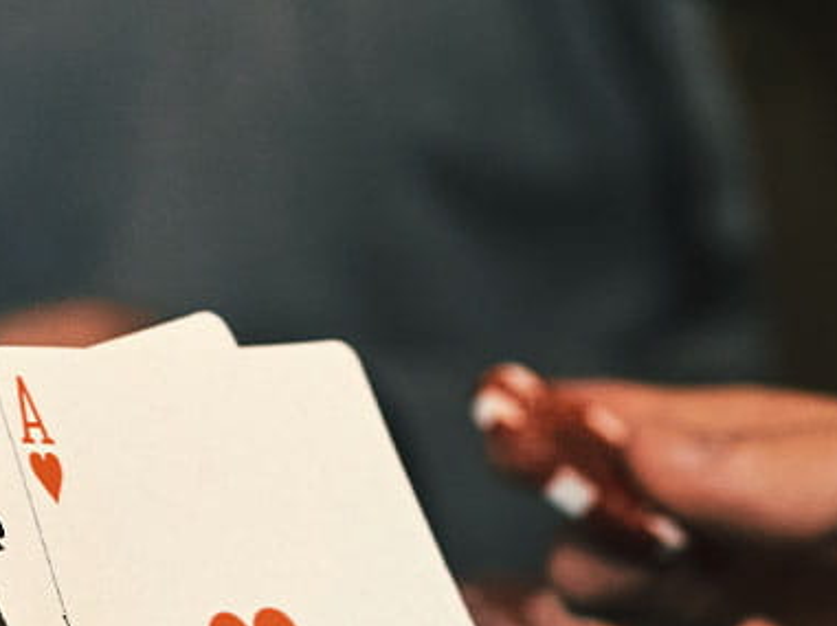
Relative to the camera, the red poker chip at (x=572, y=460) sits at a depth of 49.7cm.
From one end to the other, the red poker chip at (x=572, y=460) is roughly 3.9cm.
